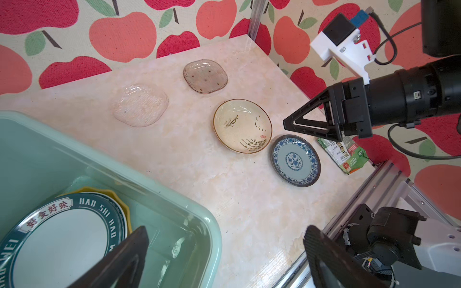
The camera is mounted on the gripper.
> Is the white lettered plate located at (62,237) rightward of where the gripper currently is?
No.
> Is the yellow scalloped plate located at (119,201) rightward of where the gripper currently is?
No.
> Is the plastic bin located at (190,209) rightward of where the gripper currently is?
No.
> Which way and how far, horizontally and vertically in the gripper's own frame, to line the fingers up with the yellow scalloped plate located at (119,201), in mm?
221 millimetres left, 169 millimetres down.
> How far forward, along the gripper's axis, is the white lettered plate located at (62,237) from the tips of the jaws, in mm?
130 millimetres.
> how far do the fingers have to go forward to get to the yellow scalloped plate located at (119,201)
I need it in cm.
18.9 centimetres.
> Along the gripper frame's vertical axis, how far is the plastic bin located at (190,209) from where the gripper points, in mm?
74 millimetres down.
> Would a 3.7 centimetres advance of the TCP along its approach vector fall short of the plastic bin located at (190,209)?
Yes.
